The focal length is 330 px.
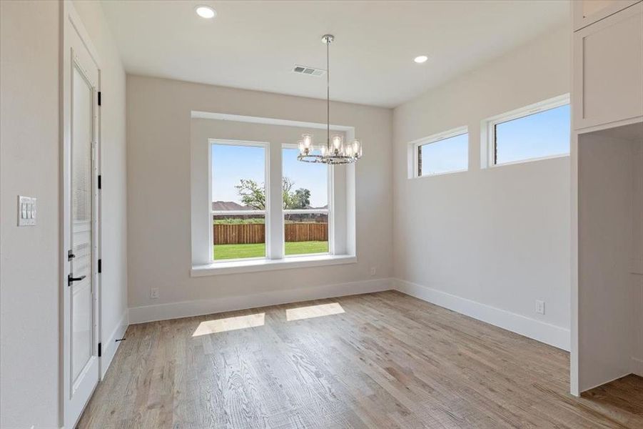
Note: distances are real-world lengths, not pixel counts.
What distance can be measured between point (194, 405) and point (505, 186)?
12.1 feet

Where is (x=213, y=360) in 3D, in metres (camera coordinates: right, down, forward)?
(-0.99, 1.33, 3.02)

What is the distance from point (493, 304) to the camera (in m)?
3.90

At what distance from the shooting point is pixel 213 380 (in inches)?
105

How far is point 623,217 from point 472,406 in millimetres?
1920

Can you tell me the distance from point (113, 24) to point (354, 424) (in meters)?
3.84

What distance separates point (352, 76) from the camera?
4.25 metres

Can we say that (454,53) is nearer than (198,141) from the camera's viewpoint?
Yes

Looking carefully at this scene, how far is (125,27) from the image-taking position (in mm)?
3094

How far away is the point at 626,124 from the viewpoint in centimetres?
213

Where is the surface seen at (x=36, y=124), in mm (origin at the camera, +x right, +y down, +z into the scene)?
(-1364, -432, 1590)

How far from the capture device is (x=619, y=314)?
263cm

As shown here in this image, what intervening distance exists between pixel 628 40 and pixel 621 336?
2.17 meters

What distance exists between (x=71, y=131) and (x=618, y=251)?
402cm

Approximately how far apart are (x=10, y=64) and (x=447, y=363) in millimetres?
3415

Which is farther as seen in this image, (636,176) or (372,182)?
(372,182)

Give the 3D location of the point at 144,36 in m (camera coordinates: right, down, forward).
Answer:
(-1.72, -1.74, 3.23)

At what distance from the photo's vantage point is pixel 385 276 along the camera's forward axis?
5621 millimetres

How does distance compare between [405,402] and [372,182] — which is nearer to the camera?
[405,402]

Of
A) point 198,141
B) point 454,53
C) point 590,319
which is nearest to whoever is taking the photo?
point 590,319

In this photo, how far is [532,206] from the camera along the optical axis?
3.47m

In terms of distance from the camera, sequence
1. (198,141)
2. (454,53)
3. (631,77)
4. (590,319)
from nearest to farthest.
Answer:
(631,77), (590,319), (454,53), (198,141)

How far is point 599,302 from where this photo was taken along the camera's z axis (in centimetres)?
252
